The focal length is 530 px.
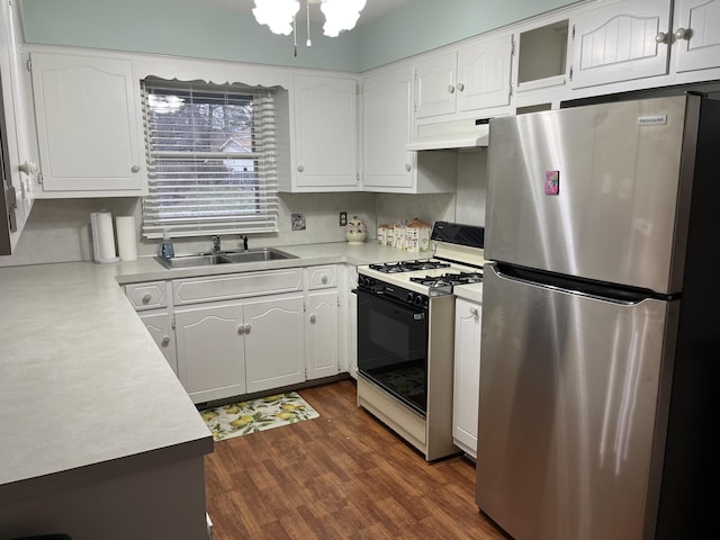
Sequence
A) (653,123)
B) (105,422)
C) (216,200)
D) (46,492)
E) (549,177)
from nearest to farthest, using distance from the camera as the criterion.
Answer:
(46,492), (105,422), (653,123), (549,177), (216,200)

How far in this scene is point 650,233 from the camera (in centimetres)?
153

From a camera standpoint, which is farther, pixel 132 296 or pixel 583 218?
pixel 132 296

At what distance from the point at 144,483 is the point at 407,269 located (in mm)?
2153

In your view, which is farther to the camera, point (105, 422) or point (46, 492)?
point (105, 422)

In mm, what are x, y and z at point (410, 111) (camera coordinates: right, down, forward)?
(317, -1001, 3357)

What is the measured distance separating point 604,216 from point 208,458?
228 cm

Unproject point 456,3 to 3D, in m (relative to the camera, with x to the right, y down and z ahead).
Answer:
(0.53, -1.46, 2.90)

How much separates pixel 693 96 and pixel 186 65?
2870 millimetres

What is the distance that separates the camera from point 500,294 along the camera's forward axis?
82.2 inches

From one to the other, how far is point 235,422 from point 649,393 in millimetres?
2395

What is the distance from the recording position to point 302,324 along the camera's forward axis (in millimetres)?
3576

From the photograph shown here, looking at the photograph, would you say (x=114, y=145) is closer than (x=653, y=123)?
No

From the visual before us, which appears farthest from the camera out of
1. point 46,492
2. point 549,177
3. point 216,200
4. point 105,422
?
point 216,200

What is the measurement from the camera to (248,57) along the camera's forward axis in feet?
11.5

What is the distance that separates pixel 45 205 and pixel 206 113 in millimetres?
1192

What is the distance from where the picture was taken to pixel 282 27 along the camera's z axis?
2002 mm

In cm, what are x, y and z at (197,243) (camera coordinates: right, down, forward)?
(-115, -19, 374)

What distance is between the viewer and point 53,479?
101cm

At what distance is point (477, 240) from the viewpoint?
3.16 metres

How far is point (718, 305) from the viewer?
1.65 meters

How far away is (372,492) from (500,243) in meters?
1.34

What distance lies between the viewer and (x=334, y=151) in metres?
3.83
